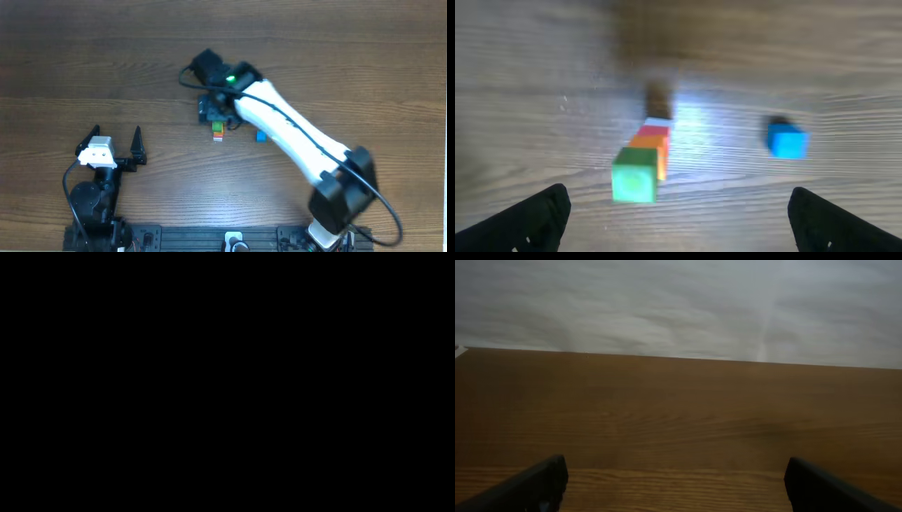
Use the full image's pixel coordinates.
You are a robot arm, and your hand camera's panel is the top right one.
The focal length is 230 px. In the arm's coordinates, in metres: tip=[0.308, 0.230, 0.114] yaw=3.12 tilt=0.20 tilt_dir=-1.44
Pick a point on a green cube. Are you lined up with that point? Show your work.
Green cube: pixel (635, 177)
Where the gripper would land: (684, 121)
Error right in the picture ≈ -0.023 m
Error up in the picture ≈ -0.002 m
Picture right, in the arm's axes = (cos(yaw), sin(yaw)) = (cos(3.12), sin(3.12)) = (-1.000, 0.022)
Picture up, in the arm's axes = (-sin(yaw), cos(yaw)) = (-0.022, -1.000)
Move = error right × picture right + error up × picture up = -0.023 × (-1.000, 0.022) + (-0.002) × (-0.022, -1.000) = (0.023, 0.001) m
New position = tip + move = (0.308, 0.230) + (0.023, 0.001) = (0.331, 0.231) m
Length of the move = √(0.023² + 0.001²) = 0.023 m
Lined up (within 0.02 m)? 0.023 ≥ 0.02, so no
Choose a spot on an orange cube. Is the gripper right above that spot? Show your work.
Orange cube: pixel (647, 140)
Where the gripper would land: (684, 121)
Error right in the picture ≈ -0.024 m
Error up in the picture ≈ 0.003 m
Picture right, in the arm's axes = (cos(yaw), sin(yaw)) = (cos(3.12), sin(3.12)) = (-1.000, 0.022)
Picture up, in the arm's axes = (-sin(yaw), cos(yaw)) = (-0.022, -1.000)
Move = error right × picture right + error up × picture up = -0.024 × (-1.000, 0.022) + 0.003 × (-0.022, -1.000) = (0.024, -0.004) m
New position = tip + move = (0.308, 0.230) + (0.024, -0.004) = (0.332, 0.226) m
Length of the move = √(0.024² + (-0.004)²) = 0.024 m
Lined up (within 0.02 m)? 0.024 ≥ 0.02, so no
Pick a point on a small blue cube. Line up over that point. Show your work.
Small blue cube: pixel (787, 142)
Where the gripper would land: (684, 121)
Error right in the picture ≈ 0.091 m
Error up in the picture ≈ -0.010 m
Picture right, in the arm's axes = (cos(yaw), sin(yaw)) = (cos(3.12), sin(3.12)) = (-1.000, 0.022)
Picture up, in the arm's axes = (-sin(yaw), cos(yaw)) = (-0.022, -1.000)
Move = error right × picture right + error up × picture up = 0.091 × (-1.000, 0.022) + (-0.010) × (-0.022, -1.000) = (-0.091, 0.012) m
New position = tip + move = (0.308, 0.230) + (-0.091, 0.012) = (0.217, 0.242) m
Length of the move = √((-0.091)² + 0.012²) = 0.092 m
Lined up before moving (within 0.02 m)? 0.092 ≥ 0.02, so no
